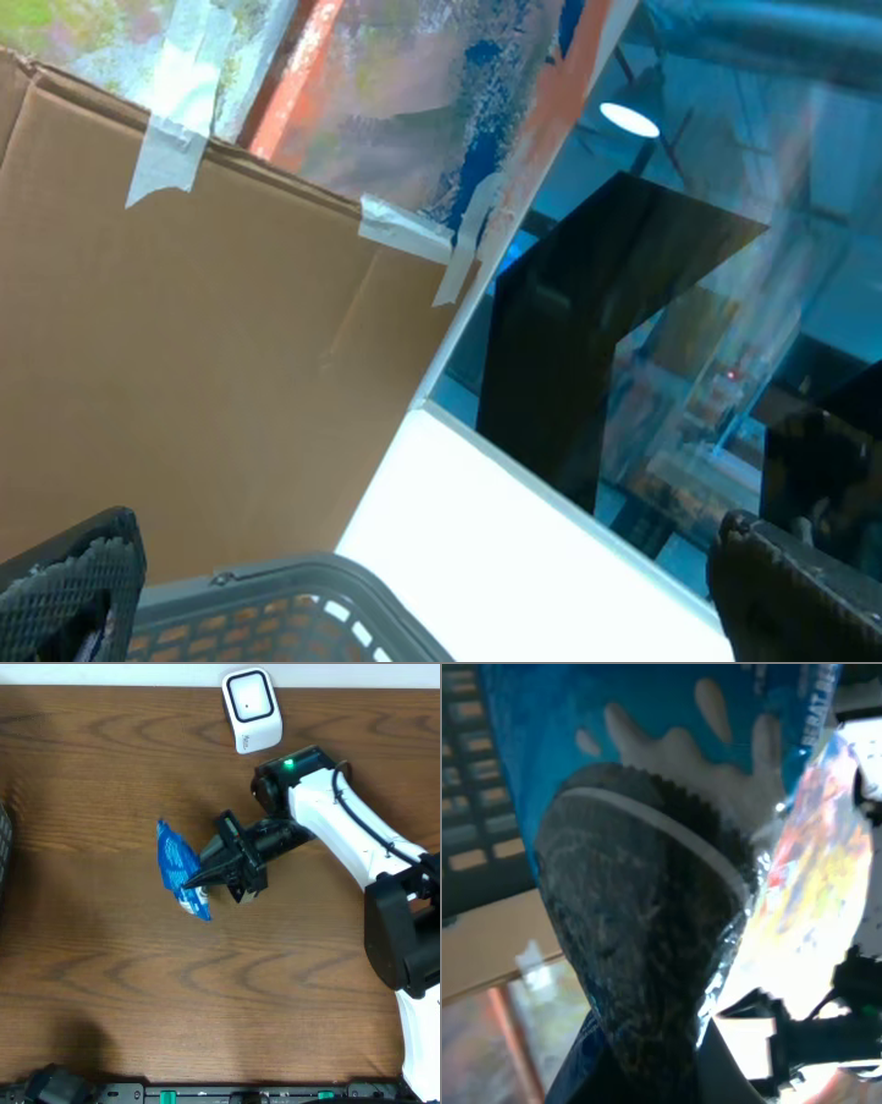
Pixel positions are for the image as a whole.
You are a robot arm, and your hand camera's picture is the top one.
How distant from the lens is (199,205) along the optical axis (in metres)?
0.496

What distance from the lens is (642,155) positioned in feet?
2.665

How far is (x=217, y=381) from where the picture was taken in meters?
0.602

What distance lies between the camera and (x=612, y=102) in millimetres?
844

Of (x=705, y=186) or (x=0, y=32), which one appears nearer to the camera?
(x=0, y=32)

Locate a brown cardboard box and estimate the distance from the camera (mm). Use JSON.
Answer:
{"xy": [107, 331], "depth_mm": 488}

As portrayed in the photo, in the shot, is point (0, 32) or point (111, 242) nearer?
point (0, 32)

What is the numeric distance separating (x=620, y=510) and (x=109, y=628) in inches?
30.07

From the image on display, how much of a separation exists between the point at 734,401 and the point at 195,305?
0.610 meters

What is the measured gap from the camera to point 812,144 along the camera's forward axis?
2.303ft

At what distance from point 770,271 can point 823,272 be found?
0.053 metres

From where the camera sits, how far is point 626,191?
820mm

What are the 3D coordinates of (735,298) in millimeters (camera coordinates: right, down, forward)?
(356, -39, 730)

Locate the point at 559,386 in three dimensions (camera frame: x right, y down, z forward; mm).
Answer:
(164, 78, 837)

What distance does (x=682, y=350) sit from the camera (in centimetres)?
75.5

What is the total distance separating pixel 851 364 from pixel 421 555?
0.613 m

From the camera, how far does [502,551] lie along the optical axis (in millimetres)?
839

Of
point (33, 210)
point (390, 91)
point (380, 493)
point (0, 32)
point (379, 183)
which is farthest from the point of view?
point (380, 493)
